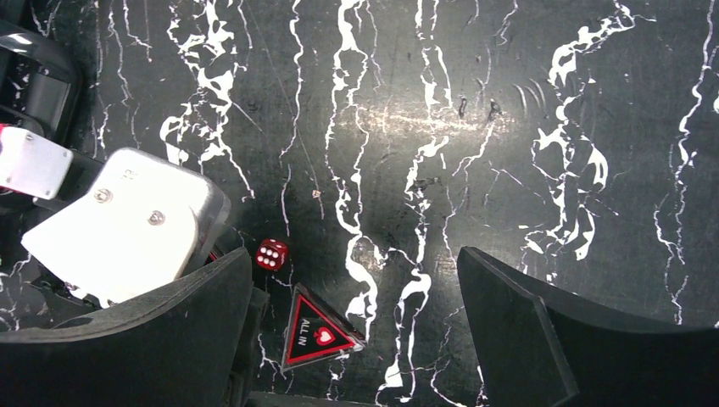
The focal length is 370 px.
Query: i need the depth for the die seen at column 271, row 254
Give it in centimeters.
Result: 26.5 centimeters
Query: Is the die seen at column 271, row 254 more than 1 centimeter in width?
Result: Yes
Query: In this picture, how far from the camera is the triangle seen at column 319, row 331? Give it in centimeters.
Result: 27.7 centimeters
